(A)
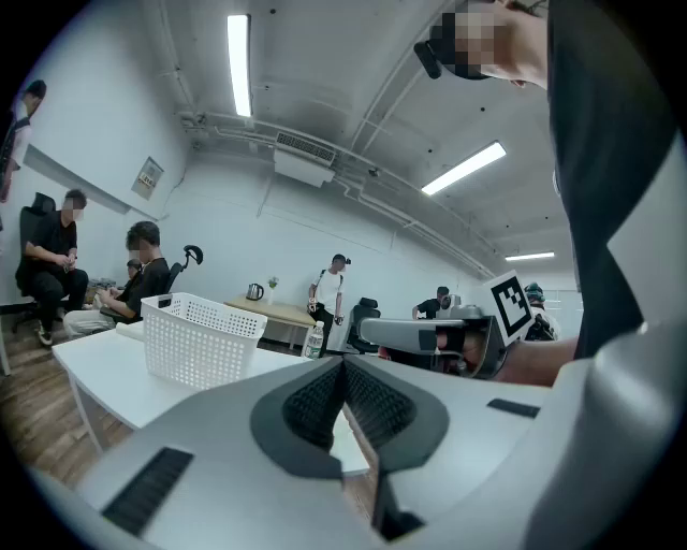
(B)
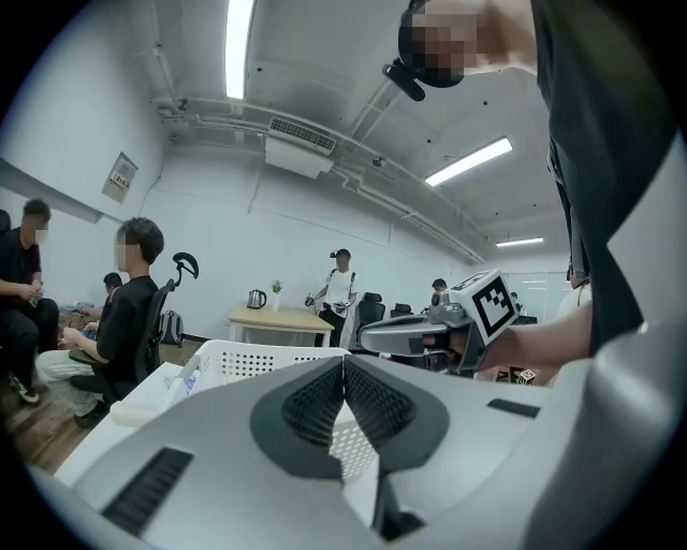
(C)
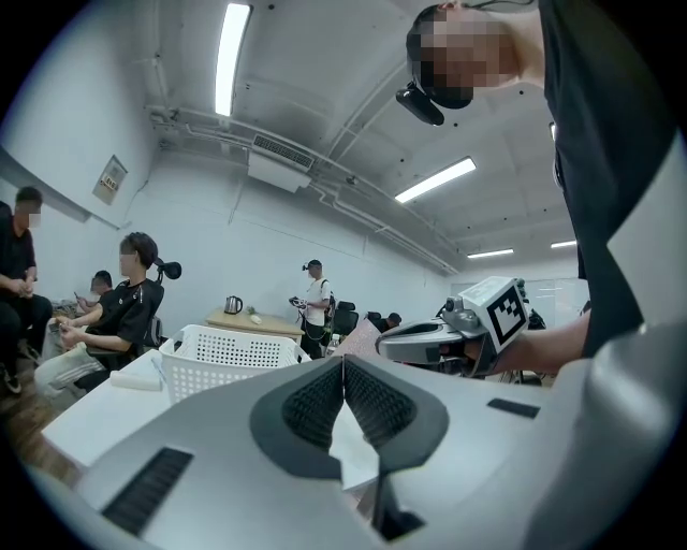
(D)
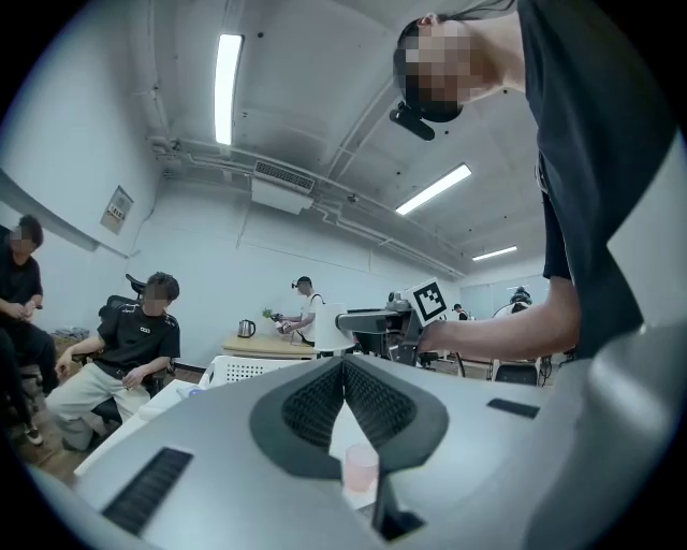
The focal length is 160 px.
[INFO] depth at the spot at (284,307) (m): 2.66
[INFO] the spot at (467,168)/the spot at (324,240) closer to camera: spot at (467,168)
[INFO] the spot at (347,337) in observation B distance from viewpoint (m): 2.87
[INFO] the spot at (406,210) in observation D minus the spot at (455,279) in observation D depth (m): -3.10
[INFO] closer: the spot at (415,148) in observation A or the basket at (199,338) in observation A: basket at (199,338) in observation A
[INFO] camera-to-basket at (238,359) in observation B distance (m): 0.33
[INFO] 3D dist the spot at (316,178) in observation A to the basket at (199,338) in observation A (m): 2.85
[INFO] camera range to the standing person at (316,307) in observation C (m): 2.22
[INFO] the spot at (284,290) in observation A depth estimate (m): 2.73
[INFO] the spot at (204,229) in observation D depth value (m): 2.21
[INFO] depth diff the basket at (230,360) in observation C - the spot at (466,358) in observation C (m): 0.30
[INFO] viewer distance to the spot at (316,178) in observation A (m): 2.52
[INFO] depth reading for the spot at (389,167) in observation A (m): 2.75
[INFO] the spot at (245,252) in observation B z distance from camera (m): 2.25
